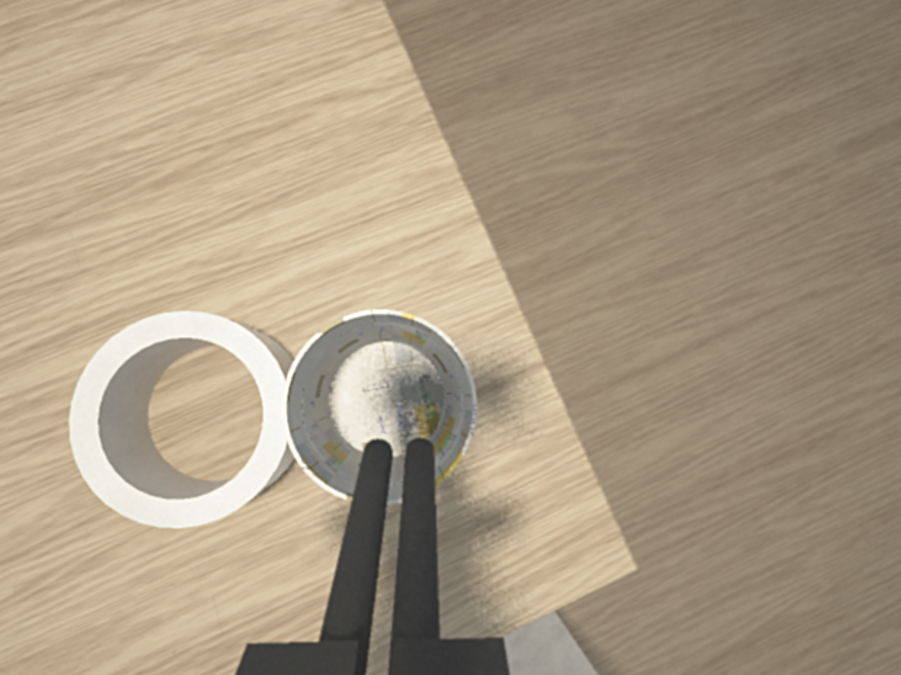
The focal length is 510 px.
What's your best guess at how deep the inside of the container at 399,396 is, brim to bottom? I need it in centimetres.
9.7 centimeters
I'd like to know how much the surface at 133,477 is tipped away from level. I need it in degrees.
89°
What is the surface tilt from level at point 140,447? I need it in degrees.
90°
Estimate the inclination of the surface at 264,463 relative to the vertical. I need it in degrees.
90°
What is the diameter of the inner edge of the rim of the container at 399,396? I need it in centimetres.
7.1 centimeters
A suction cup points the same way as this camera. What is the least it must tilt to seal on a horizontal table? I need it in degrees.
8°
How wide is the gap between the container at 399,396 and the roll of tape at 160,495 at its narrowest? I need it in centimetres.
0.9 centimeters
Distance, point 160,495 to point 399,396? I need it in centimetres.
12.7 centimeters
